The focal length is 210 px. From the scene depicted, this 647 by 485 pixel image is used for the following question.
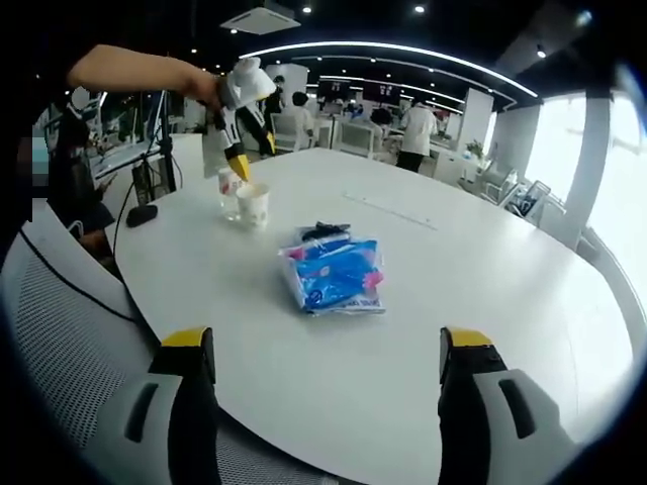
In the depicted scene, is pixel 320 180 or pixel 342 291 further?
pixel 320 180

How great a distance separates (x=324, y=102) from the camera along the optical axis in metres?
3.19

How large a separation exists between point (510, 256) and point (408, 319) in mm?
465

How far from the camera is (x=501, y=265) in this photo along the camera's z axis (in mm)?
419

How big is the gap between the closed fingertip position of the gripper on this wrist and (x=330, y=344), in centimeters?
13.7

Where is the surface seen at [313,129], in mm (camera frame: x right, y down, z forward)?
(-191, -1580, 2820)

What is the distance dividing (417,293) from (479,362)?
282 millimetres

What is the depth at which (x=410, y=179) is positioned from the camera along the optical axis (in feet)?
2.92

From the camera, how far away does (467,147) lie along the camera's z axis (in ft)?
8.83

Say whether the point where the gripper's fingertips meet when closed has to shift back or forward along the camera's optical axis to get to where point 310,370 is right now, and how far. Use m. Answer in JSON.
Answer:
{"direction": "forward", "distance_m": 0.081}

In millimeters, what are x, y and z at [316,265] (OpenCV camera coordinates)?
(-13, 35, 281)

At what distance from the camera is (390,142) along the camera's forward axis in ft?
8.74

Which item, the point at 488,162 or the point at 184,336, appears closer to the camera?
the point at 184,336

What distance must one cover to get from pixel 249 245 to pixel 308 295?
179mm

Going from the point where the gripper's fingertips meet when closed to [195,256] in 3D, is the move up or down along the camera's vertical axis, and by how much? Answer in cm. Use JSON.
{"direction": "up", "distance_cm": 2.3}

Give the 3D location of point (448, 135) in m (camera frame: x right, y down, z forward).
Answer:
(3.147, -2.667, 4.439)

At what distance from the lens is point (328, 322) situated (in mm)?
268

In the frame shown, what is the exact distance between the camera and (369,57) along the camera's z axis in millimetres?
3670

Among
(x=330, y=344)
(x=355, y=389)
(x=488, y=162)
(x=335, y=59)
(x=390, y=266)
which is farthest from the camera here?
(x=335, y=59)

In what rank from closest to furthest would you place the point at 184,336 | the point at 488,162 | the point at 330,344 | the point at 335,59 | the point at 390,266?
the point at 184,336 < the point at 330,344 < the point at 390,266 < the point at 488,162 < the point at 335,59

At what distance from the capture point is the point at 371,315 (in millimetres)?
285

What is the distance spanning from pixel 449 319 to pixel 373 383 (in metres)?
0.17

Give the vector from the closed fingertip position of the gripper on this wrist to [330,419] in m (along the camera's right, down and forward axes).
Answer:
(-0.008, 0.130, 0.032)

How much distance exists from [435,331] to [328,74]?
256.18 inches

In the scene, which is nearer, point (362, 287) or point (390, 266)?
point (362, 287)

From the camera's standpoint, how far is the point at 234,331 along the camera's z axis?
0.770 feet

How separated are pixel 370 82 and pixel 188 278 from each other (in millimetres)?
3461
